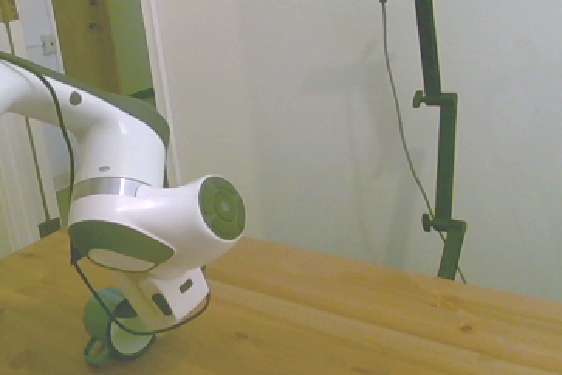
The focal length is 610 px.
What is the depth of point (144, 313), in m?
0.779
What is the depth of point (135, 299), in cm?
78.0
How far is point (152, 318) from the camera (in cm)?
77.2
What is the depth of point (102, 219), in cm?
58.7
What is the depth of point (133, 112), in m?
0.648
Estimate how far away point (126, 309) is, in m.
0.821
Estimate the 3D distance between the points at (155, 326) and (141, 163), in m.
0.259
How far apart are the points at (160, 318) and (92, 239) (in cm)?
21.7
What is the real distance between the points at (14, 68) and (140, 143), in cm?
15.1
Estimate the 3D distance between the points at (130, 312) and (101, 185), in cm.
28.2
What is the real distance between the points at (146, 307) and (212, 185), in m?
0.238
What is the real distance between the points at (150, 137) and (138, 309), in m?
0.261
